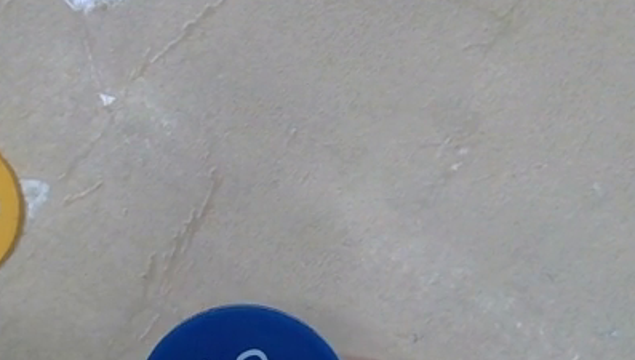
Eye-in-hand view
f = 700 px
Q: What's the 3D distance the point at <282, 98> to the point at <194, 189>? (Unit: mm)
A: 39 millimetres
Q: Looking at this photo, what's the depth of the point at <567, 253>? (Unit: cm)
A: 22 centimetres
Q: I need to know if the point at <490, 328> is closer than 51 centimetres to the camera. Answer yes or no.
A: yes
